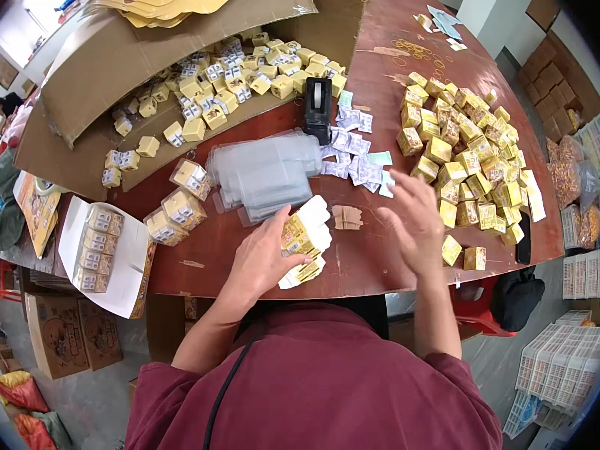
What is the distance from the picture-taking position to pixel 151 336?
648 mm

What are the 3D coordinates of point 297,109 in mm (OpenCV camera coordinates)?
(-4, -273, 497)

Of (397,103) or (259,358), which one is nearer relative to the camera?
(259,358)

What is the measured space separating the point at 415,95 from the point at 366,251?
403mm

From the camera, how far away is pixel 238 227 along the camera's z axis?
17.29 inches

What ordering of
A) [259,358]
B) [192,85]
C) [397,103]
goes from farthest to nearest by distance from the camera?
[397,103], [192,85], [259,358]

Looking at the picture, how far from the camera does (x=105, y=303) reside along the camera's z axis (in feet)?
1.165

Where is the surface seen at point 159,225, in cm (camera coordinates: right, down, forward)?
(-25.6, 0.1, 36.4)

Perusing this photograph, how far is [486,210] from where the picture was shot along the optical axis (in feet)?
1.231

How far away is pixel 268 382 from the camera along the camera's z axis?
0.198 metres

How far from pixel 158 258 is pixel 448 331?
0.583 m

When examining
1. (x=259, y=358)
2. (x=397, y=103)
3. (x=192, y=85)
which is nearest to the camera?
(x=259, y=358)

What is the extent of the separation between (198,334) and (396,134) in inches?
22.42

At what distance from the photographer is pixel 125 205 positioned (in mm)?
465

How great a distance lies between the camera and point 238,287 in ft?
0.989

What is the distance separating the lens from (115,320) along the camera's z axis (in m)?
0.938

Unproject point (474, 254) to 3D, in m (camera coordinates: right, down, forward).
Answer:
(0.376, 0.062, 0.387)

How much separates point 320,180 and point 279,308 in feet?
0.901

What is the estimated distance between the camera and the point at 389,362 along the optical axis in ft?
0.732

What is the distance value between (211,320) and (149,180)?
381 mm

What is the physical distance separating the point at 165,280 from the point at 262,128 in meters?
0.406

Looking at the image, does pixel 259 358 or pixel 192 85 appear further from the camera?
pixel 192 85
